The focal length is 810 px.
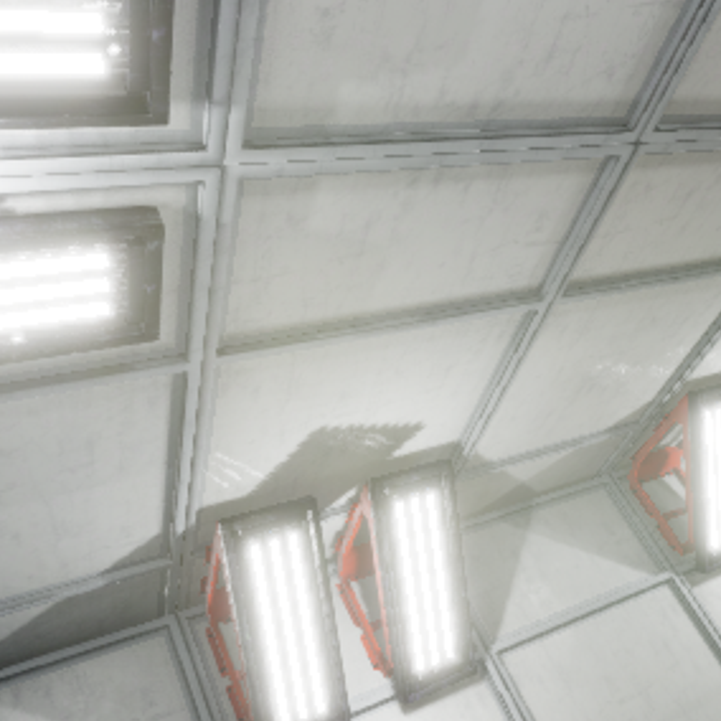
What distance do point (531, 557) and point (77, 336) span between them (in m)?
4.48

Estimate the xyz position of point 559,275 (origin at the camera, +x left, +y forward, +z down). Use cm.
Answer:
(-110, 440, -45)

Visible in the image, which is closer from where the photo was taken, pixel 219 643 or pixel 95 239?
pixel 95 239

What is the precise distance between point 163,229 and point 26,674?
3.59m

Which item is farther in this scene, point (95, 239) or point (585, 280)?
point (585, 280)

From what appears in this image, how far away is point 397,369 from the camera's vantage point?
4542 millimetres

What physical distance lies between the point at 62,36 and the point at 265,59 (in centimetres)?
64

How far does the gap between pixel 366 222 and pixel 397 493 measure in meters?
2.29

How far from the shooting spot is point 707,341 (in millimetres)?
5971

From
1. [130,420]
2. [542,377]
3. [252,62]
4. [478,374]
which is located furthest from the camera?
[542,377]

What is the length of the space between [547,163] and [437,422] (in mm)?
2007

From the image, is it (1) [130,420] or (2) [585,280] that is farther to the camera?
(2) [585,280]

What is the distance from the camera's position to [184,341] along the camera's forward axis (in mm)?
3662

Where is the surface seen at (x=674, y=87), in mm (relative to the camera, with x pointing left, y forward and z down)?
(-1415, 3619, -1210)

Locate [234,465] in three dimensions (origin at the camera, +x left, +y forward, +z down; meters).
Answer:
(0.68, 4.60, 0.61)

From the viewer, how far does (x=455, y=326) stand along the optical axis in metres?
4.45

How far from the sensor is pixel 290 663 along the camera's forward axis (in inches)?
199

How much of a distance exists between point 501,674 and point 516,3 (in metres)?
4.55

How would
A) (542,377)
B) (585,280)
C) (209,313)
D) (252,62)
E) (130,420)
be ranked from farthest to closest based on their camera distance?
1. (542,377)
2. (585,280)
3. (130,420)
4. (209,313)
5. (252,62)

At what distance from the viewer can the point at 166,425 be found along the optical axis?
160 inches

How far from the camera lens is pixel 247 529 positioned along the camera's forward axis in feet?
16.0

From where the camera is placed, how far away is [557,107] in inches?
138

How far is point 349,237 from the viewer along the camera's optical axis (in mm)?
3587
